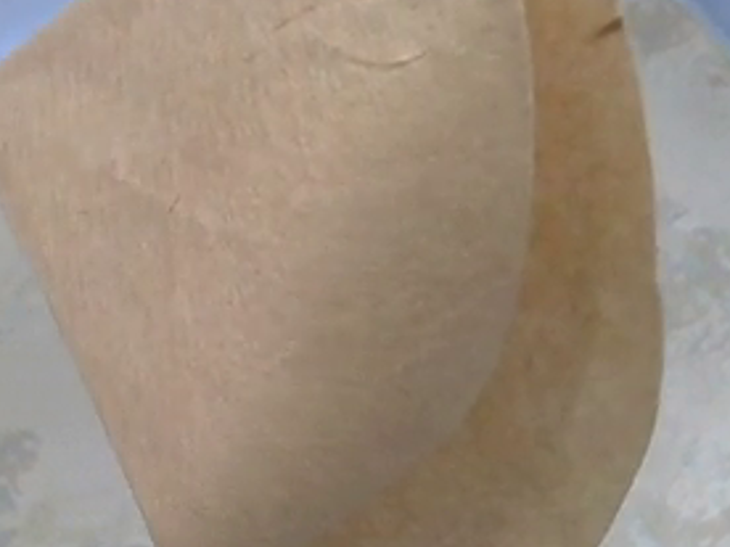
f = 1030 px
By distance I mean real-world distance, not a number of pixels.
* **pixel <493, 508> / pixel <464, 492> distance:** 0.4 cm.
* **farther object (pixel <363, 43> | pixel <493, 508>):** Pixel <493, 508>.
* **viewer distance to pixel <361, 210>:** 9.9 cm.
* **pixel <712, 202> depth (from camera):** 65.0 cm.
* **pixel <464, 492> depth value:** 12.9 cm.
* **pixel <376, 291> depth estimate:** 10.2 cm.
